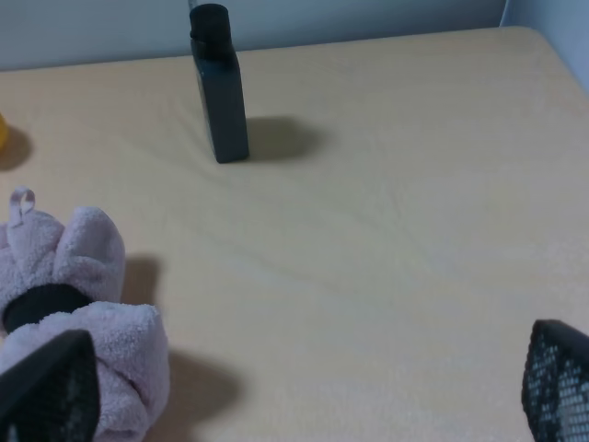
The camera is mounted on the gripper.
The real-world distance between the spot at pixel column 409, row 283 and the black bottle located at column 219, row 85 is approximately 23 cm.
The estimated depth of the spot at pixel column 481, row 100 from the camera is 58 cm.
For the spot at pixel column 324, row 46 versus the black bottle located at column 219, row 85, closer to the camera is the black bottle located at column 219, row 85.
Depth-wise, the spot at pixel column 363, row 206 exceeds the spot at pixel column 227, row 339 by 8 cm.
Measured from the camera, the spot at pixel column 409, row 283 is 44 cm away.
